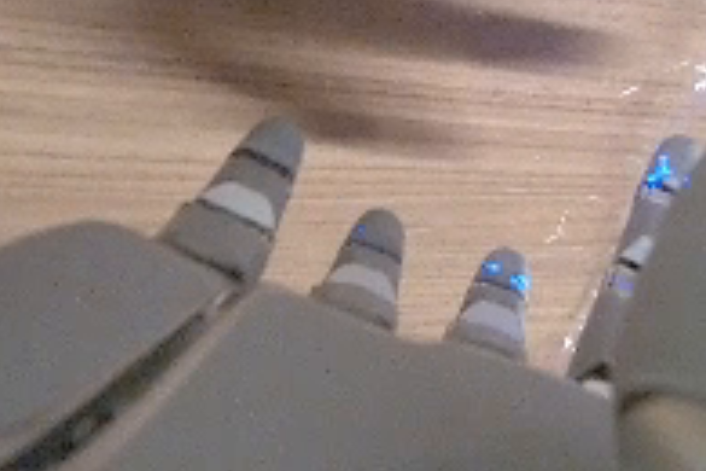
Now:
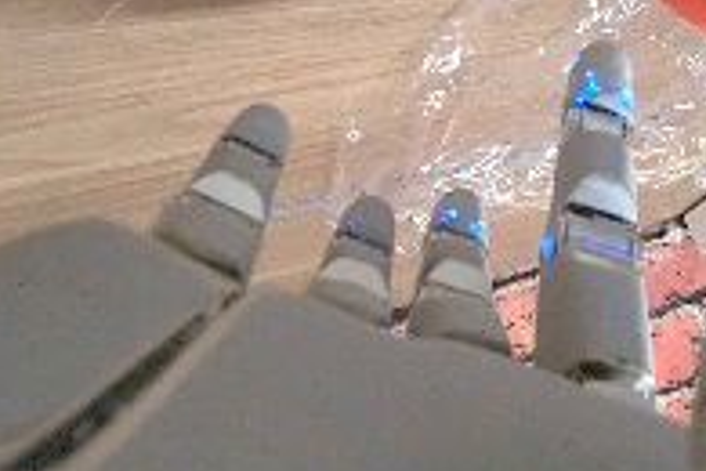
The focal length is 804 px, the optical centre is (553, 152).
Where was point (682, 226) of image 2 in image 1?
out of view
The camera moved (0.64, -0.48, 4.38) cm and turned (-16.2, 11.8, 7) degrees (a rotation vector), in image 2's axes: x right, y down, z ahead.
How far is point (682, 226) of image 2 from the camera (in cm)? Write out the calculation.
Same point in image 1: out of view, so can't triangulate
Depth ≈ 85.5 cm
